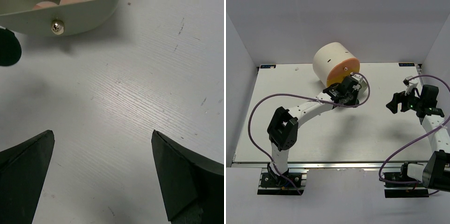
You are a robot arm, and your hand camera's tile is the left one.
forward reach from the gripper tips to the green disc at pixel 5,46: 0.125 metres
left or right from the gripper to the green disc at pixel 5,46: left
